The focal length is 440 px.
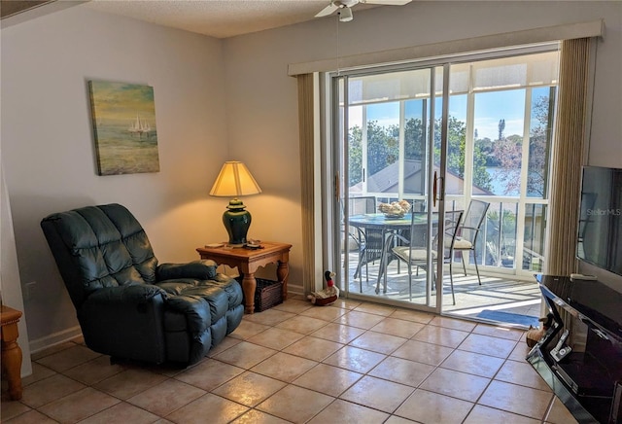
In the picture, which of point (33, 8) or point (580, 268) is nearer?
point (33, 8)

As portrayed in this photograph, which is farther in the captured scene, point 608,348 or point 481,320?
point 481,320

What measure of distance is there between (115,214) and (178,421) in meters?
1.72

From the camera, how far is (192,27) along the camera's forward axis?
4.10 meters

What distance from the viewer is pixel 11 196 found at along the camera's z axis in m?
3.06

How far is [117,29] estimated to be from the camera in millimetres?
3646

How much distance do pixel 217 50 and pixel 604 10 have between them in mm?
3321

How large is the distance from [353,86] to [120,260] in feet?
8.08

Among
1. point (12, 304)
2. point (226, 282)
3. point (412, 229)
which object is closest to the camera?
point (12, 304)

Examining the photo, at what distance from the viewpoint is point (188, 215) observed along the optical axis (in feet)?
14.3

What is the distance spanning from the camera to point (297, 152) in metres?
4.24

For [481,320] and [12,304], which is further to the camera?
[481,320]

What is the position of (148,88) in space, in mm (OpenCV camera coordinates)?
(-1431, -1089, 3879)

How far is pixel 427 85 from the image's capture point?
3658 millimetres

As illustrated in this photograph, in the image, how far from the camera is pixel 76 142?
3406 millimetres

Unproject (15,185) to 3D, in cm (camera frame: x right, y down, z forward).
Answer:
(-206, -19, 308)

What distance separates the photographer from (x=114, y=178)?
12.1ft

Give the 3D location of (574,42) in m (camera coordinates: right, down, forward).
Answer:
(1.71, -1.10, 2.87)

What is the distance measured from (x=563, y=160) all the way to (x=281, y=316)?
8.16 ft

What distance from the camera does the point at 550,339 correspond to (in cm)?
290

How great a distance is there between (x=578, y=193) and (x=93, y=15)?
382cm

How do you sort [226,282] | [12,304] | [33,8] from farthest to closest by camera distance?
[226,282] → [12,304] → [33,8]

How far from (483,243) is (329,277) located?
2124mm
